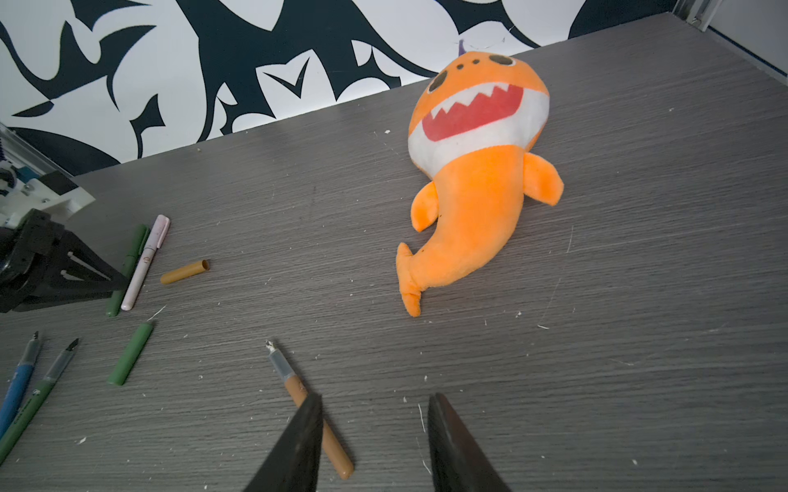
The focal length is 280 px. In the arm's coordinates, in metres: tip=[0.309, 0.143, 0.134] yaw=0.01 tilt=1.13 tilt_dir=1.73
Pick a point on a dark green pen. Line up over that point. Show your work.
Dark green pen: pixel (53, 376)
Going straight down, the gripper lands at: (427, 437)
Offset right in the picture ≈ -0.399 m
Offset up in the picture ≈ 0.061 m
Picture right, in the arm's axes = (cos(yaw), sin(yaw)) = (cos(0.01), sin(0.01)) = (1.000, 0.010)
Picture up, in the arm's axes = (-sin(yaw), cos(yaw)) = (-0.010, 1.000)
Move = offset right * picture right + offset up * picture up = -0.399 * (1.000, 0.010) + 0.061 * (-0.010, 1.000) = (-0.400, 0.057) m
New position = tip + move = (0.309, 0.143) + (-0.400, 0.057) = (-0.091, 0.200) m
Distance to move = sqrt((-0.400)^2 + 0.057^2) = 0.404 m
Lined up before the move (within 0.02 m)? 0.404 >= 0.02, so no
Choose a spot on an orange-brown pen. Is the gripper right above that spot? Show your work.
Orange-brown pen: pixel (343, 465)
Going straight down, the gripper lands at: (427, 437)
Offset right in the picture ≈ -0.057 m
Offset up in the picture ≈ -0.014 m
Picture right, in the arm's axes = (cos(yaw), sin(yaw)) = (cos(0.01), sin(0.01)) = (1.000, 0.010)
Picture up, in the arm's axes = (-sin(yaw), cos(yaw)) = (-0.010, 1.000)
Move = offset right * picture right + offset up * picture up = -0.057 * (1.000, 0.010) + (-0.014) * (-0.010, 1.000) = (-0.057, -0.015) m
New position = tip + move = (0.309, 0.143) + (-0.057, -0.015) = (0.252, 0.128) m
Distance to move = sqrt((-0.057)^2 + (-0.015)^2) = 0.059 m
Lined up (within 0.02 m)? 0.059 >= 0.02, so no
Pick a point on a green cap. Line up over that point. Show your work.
Green cap: pixel (135, 345)
Going straight down, the gripper lands at: (427, 437)
Offset right in the picture ≈ -0.294 m
Offset up in the picture ≈ 0.083 m
Picture right, in the arm's axes = (cos(yaw), sin(yaw)) = (cos(0.01), sin(0.01)) = (1.000, 0.010)
Picture up, in the arm's axes = (-sin(yaw), cos(yaw)) = (-0.010, 1.000)
Move = offset right * picture right + offset up * picture up = -0.294 * (1.000, 0.010) + 0.083 * (-0.010, 1.000) = (-0.295, 0.080) m
New position = tip + move = (0.309, 0.143) + (-0.295, 0.080) = (0.014, 0.223) m
Distance to move = sqrt((-0.295)^2 + 0.080^2) = 0.306 m
Lined up before the move (within 0.02 m)? 0.306 >= 0.02, so no
